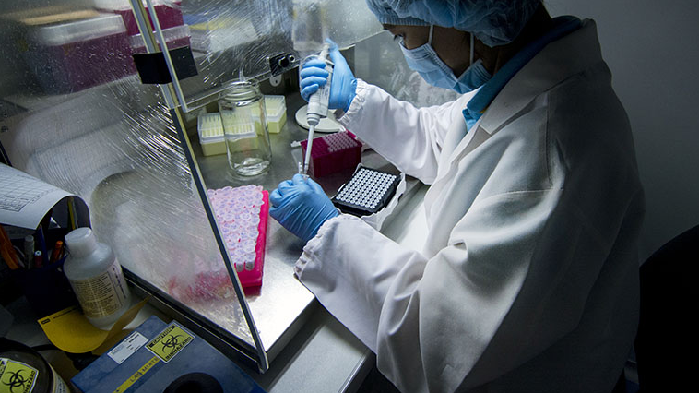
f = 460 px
<question>What would a ruler say the white lid container @ column 96, row 278 is, lengthwise?
[A] 0.211 meters
[B] 0.066 meters
[C] 0.037 meters
[D] 0.118 meters</question>
<answer>[D] 0.118 meters</answer>
<question>Do you know how wide the white lid container @ column 96, row 278 is?
[A] 0.039 meters
[B] 0.159 meters
[C] 0.063 meters
[D] 0.100 meters</question>
<answer>[C] 0.063 meters</answer>
<question>How long is it, the stacked plastic container @ column 79, row 53?
[A] 0.466 meters
[B] 0.226 meters
[C] 0.110 meters</question>
<answer>[C] 0.110 meters</answer>
<question>Measure the white lid container @ column 96, row 278 to the pen holder @ column 47, row 288, straight line.
[A] 0.026 meters
[B] 0.015 meters
[C] 0.046 meters
[D] 0.079 meters</question>
<answer>[D] 0.079 meters</answer>
<question>Across, is the pen holder bigger than 0.1 meters?
[A] Yes
[B] No</question>
<answer>[B] No</answer>
<question>Please compute the straight-line distance between the surgical face mask @ column 442, row 70 and the stacked plastic container @ column 79, row 53.
[A] 1.190 meters
[B] 0.734 meters
[C] 0.453 meters</question>
<answer>[C] 0.453 meters</answer>
